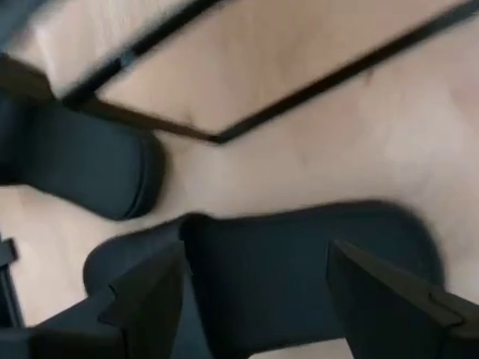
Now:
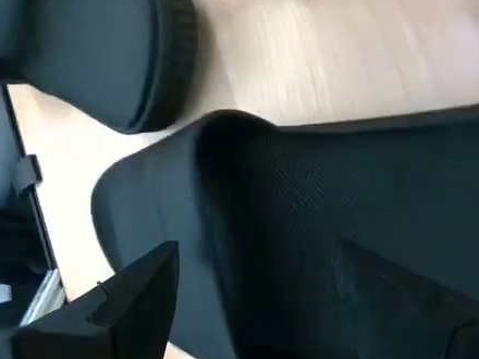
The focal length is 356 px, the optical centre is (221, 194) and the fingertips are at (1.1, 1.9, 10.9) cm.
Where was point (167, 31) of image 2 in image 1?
[150, 162]
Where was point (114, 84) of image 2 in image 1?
[111, 190]
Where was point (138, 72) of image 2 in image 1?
[130, 184]
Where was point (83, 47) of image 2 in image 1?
[85, 165]
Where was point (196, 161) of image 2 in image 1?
[180, 238]
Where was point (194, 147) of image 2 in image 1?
[179, 232]
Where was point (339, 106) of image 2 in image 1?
[257, 206]
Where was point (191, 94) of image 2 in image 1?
[160, 197]
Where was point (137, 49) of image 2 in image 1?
[130, 170]
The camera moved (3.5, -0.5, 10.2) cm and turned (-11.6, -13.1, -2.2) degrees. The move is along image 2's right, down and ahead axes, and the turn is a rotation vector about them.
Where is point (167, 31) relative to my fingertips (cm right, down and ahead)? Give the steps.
Match in image 1: (150, 162)
Lens distortion: small
Corrected for the turn = (150, 162) rotated by (11.6, 13.1, 2.2) degrees = (234, 87)
Shift in x = 234 - 167 = 67 px
Pixels from centre = 234 - 221 = 13 px
Depth = (focal length × move right - pixels from centre × move ahead) / shift = (356 × 3.5 - 13 × 10.2) / 67 = (1246 - 132.6) / 67 = 1113.4 / 67 = 16.6 cm
Right of the camera = (x - centre x) × depth / focal length = (167 - 221) × 16.6 / 356 = -2.5 cm
Down from the camera = (y - centre y) × depth / focal length = (31 - 194) × 16.6 / 356 = -7.6 cm
Offset = (right, down, depth) - fingertips = (-2.5, -7.6, 16.6) - (1.1, 1.9, 10.9) = (-3.6, -9.5, 5.7) cm
Would closing now pinch that exact spot? no
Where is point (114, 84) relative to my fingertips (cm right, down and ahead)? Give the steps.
Match in image 1: (111, 190)
Lens distortion: small
Corrected for the turn = (111, 190) rotated by (11.6, 13.1, 2.2) degrees = (196, 116)
Shift in x = 196 - 114 = 82 px
Pixels from centre = 196 - 221 = -25 px
Depth = (focal length × move right - pixels from centre × move ahead) / shift = (356 × 3.5 - (-25) × 10.2) / 82 = (1246 - (-255)) / 82 = 1501 / 82 = 18.3 cm
Right of the camera = (x - centre x) × depth / focal length = (114 - 221) × 18.3 / 356 = -5.5 cm
Down from the camera = (y - centre y) × depth / focal length = (84 - 194) × 18.3 / 356 = -5.7 cm
Offset = (right, down, depth) - fingertips = (-5.5, -5.7, 18.3) - (1.1, 1.9, 10.9) = (-6.6, -7.6, 7.4) cm
Would closing now pinch that exact spot? no
